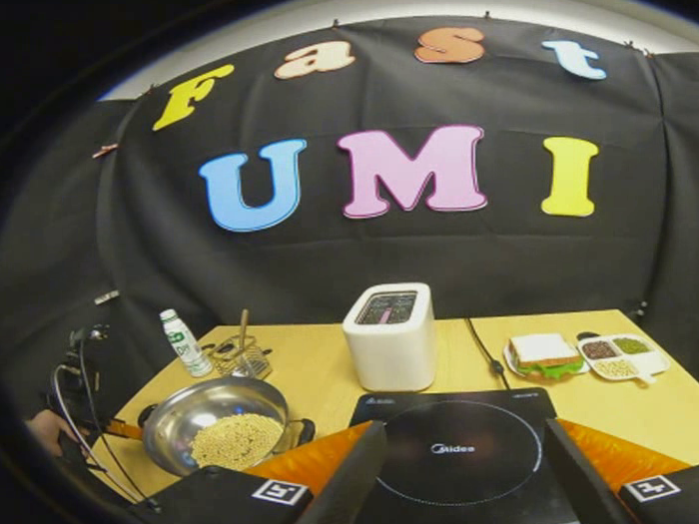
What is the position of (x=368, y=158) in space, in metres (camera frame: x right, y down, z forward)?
(0.023, -0.289, 0.699)

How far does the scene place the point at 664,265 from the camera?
0.52 meters

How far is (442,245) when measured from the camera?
0.72 meters

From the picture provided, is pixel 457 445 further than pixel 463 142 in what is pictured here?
No

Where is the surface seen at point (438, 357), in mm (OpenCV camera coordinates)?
(160, 199, 512)

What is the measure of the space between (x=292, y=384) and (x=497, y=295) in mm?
571

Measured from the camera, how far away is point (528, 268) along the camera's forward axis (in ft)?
2.23

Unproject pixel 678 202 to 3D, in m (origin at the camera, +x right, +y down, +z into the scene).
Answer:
(0.873, -0.294, 0.447)

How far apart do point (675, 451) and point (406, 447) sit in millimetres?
353

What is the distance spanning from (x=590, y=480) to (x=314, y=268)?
2.644 feet

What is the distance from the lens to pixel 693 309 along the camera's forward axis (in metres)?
0.40

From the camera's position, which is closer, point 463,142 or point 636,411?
point 636,411

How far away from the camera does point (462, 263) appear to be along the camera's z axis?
722 millimetres

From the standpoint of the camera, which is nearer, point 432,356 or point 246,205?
point 432,356

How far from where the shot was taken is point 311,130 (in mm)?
717

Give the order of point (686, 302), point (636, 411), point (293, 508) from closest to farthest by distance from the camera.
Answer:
point (293, 508) < point (636, 411) < point (686, 302)

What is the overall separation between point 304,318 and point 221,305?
0.33m

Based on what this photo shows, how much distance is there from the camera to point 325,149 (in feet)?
2.38

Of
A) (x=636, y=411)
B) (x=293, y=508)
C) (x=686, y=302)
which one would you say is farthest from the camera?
(x=686, y=302)

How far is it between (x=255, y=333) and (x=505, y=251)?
2.416 ft

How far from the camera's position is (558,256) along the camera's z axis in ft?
2.12

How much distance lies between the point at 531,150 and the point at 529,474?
74.2 centimetres

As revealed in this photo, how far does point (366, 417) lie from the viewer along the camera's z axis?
1.124ft
